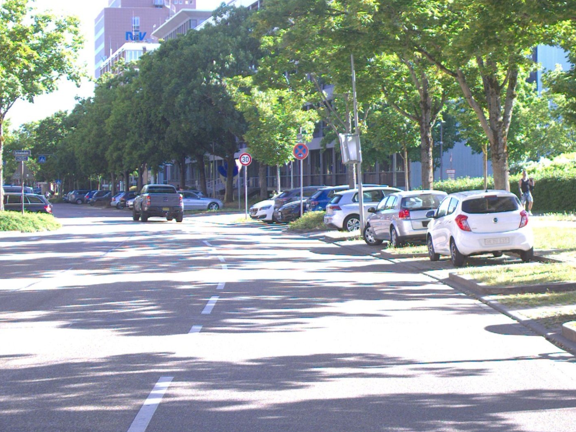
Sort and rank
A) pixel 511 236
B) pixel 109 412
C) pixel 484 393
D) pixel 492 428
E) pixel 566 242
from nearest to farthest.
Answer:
1. pixel 492 428
2. pixel 109 412
3. pixel 484 393
4. pixel 511 236
5. pixel 566 242

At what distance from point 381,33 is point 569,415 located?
22.7 m

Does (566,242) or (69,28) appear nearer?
(566,242)

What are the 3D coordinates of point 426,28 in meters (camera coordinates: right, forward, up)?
(3.13, 31.80, 4.23)

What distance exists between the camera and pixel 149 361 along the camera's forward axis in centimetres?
1266

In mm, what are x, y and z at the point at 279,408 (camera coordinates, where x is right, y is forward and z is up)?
(-57, 9979, -1360)

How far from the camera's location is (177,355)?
42.9ft

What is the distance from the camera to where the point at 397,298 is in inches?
791

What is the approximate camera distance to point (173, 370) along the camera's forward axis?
1195 cm

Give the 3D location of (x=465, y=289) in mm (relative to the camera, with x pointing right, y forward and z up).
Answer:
(2818, 22197, -1161)

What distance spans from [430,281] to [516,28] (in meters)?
5.15

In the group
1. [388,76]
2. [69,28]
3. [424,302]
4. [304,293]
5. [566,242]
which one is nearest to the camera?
[424,302]

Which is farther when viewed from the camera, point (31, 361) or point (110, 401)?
point (31, 361)

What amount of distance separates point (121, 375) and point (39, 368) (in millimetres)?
1054

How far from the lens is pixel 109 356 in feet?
42.9

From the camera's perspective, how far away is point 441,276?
84.0 feet

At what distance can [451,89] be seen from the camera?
123 ft

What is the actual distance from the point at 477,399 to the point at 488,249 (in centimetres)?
1717

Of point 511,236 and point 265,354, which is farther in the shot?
point 511,236

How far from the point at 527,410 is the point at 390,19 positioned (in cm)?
2185

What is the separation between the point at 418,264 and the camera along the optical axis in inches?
1170

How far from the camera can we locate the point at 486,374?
12021 millimetres

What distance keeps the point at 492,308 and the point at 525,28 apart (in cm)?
865
